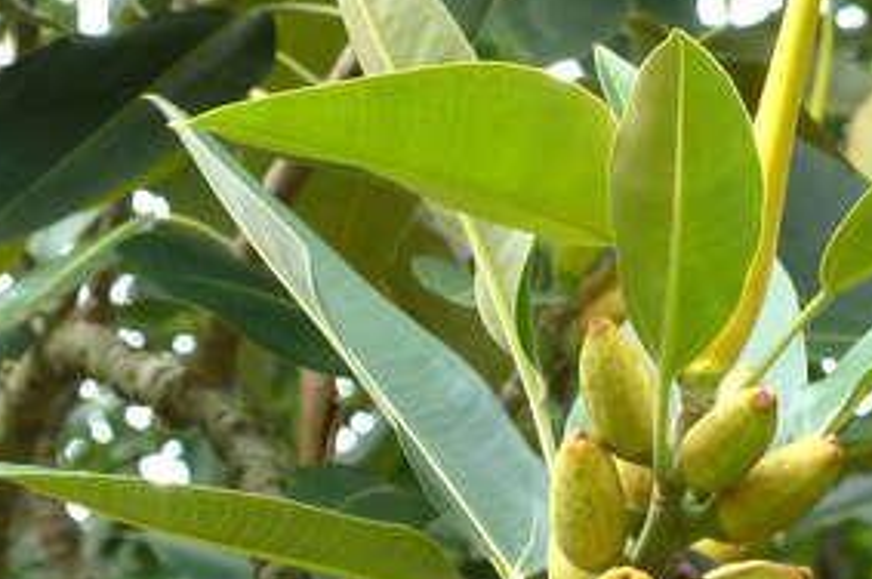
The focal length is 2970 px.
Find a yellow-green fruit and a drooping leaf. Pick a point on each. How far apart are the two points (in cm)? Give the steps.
Yellow-green fruit: at (586, 503), depth ≈ 63.4 cm
Drooping leaf: at (266, 531), depth ≈ 62.3 cm
Difference across the image ≈ 6.7 cm
Depth difference = 63.4 - 62.3 = 1.1 cm
Straight-line distance = √(difference across the image² + depth difference²) = √(6.7² + 1.1²) = 6.8 cm
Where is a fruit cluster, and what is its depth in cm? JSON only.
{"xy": [673, 509], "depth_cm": 65.1}
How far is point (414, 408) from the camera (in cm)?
71.2
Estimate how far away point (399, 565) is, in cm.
64.4
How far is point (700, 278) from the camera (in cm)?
61.6
